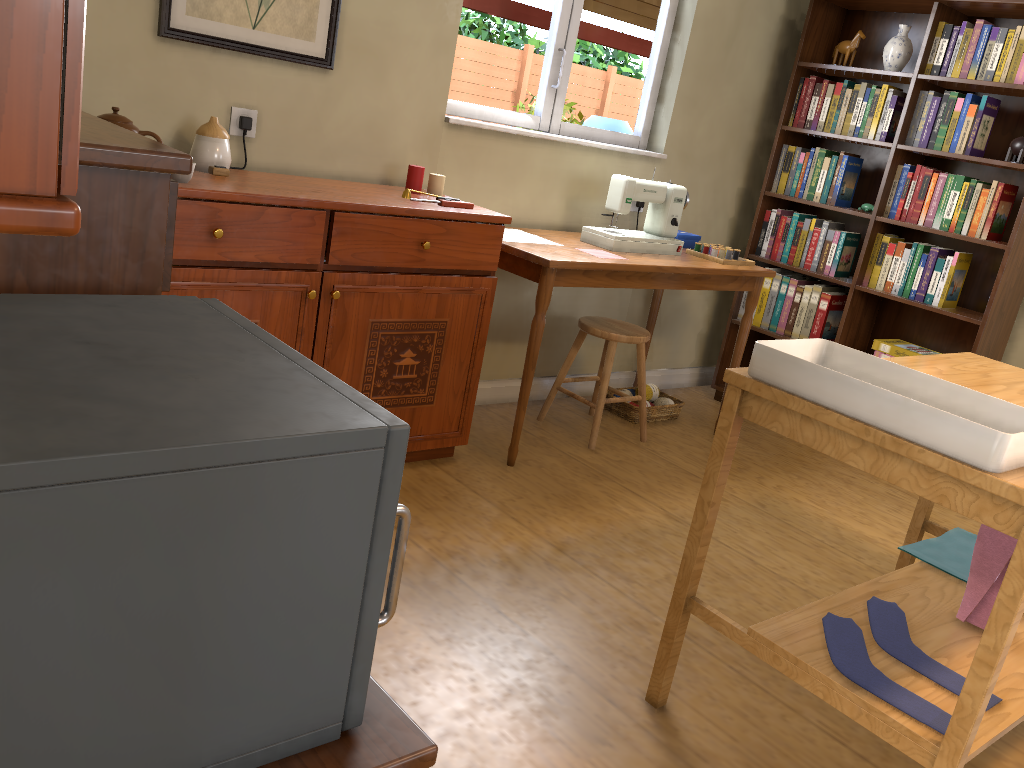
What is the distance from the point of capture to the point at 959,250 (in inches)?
154.18

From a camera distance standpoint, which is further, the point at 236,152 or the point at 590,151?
the point at 590,151

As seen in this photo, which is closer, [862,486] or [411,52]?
[411,52]

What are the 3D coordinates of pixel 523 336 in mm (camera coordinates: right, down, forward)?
(49, -201, 3900)

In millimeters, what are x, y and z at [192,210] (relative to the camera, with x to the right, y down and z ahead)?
(-799, -434, 2309)

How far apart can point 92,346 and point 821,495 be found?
3.178 metres

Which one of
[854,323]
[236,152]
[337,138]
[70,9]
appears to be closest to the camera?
[70,9]

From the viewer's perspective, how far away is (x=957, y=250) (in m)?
3.922

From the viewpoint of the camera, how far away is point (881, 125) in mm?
3916

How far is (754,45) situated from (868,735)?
317.7 centimetres

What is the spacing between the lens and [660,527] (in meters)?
2.989

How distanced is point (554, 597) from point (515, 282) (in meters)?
1.659

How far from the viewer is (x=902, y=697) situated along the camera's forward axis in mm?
1692

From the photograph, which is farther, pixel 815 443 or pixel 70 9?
pixel 815 443

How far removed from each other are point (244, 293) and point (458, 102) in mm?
1342

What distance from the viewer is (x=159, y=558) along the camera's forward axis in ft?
2.256

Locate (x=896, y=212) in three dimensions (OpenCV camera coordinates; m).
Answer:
(1.613, -0.720, 3.876)

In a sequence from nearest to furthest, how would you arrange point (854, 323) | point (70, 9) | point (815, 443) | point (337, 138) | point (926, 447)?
point (70, 9)
point (926, 447)
point (815, 443)
point (337, 138)
point (854, 323)

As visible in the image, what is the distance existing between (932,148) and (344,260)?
99.78 inches

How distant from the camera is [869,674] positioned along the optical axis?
1.748 metres

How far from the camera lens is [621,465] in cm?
347.1

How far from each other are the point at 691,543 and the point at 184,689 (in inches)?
53.57

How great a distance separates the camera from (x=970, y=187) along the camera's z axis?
11.972 ft
